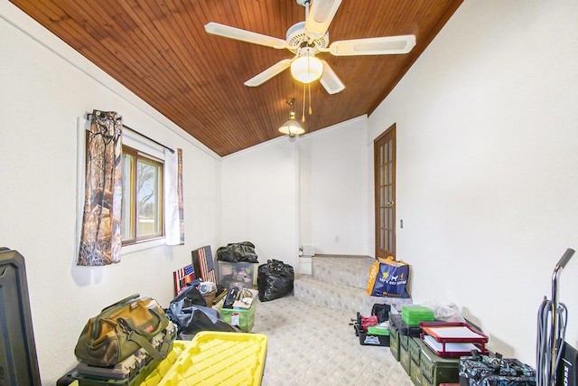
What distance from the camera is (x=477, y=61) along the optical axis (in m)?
1.83

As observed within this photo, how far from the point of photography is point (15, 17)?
120 centimetres

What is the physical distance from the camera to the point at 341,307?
3.40 meters

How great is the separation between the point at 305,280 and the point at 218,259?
4.82ft

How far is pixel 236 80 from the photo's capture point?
2477mm

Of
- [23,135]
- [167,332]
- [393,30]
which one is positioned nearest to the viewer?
[23,135]

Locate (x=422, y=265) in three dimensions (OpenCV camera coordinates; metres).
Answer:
(1.39, 0.76, 2.66)

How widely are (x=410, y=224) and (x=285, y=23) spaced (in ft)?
7.91

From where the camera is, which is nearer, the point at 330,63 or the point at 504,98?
the point at 504,98

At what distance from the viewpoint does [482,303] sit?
5.84 feet

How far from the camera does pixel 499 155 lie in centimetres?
162

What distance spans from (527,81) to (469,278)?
4.47 ft

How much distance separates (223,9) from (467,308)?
9.03 feet

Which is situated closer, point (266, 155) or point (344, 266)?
point (344, 266)

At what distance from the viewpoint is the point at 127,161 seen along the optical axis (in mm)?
2350

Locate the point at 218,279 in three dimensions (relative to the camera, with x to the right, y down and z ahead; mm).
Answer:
(-1179, 1442, 4223)

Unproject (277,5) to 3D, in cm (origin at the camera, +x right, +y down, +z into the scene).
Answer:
(-8, -128, 173)

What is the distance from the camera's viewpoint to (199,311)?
229cm

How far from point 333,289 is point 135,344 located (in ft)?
8.86

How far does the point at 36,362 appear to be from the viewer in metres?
1.02

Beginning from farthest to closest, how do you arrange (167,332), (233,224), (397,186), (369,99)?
(233,224), (369,99), (397,186), (167,332)

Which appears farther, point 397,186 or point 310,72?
point 397,186

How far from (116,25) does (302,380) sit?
9.05ft
